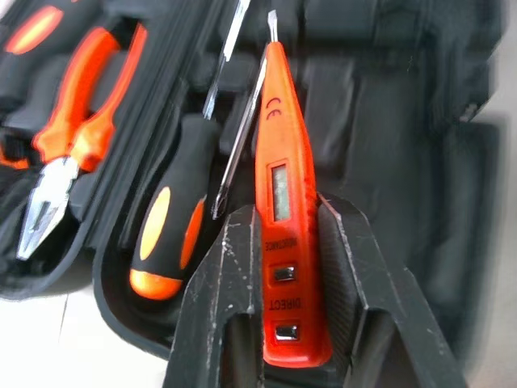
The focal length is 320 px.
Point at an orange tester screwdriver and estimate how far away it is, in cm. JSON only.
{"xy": [296, 339], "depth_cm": 7.9}
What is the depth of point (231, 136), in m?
0.139
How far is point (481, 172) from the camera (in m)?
0.106
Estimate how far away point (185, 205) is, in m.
0.124
